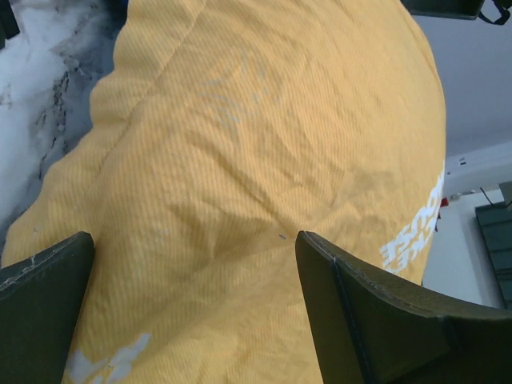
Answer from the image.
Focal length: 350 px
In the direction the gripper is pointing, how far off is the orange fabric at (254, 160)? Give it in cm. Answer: 3.2 centimeters.
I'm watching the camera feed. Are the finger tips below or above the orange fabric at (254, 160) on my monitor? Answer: Below.
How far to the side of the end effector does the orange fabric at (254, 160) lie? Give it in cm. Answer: Right: 2.6 centimeters.
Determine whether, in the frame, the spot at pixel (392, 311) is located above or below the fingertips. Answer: Below.
